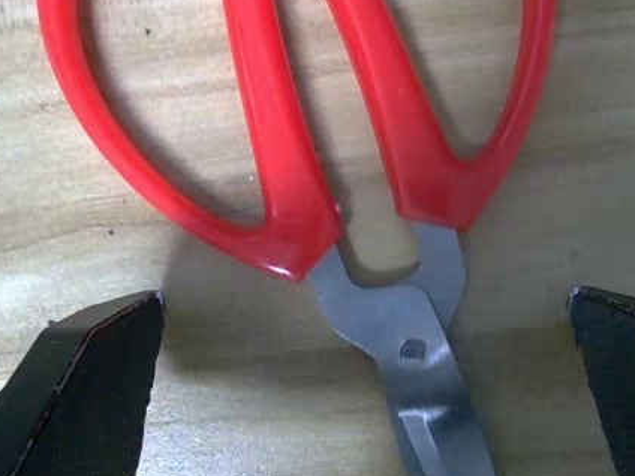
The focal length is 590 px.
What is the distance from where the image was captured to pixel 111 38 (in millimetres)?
107

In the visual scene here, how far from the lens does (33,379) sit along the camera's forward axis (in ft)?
0.220

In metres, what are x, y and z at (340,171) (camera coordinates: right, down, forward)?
(0.004, -0.012, 0.107)

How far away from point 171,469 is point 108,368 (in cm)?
3.8

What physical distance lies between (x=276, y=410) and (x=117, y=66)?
2.71 inches

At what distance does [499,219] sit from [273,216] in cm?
4.1

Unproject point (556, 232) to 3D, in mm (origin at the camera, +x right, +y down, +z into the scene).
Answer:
(44, -1, 108)

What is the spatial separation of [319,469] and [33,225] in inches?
2.74

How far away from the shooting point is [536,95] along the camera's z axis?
102 millimetres

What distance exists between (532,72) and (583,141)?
0.057 ft

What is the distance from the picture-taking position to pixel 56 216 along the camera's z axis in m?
0.109

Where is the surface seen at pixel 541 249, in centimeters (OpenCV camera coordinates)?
(4.1, 0.2, 10.8)

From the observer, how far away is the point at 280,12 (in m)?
0.108

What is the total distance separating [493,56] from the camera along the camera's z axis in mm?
107

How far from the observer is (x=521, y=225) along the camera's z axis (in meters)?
0.108

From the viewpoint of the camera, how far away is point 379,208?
4.17 inches

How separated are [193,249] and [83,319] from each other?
0.031 metres

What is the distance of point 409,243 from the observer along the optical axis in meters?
0.105
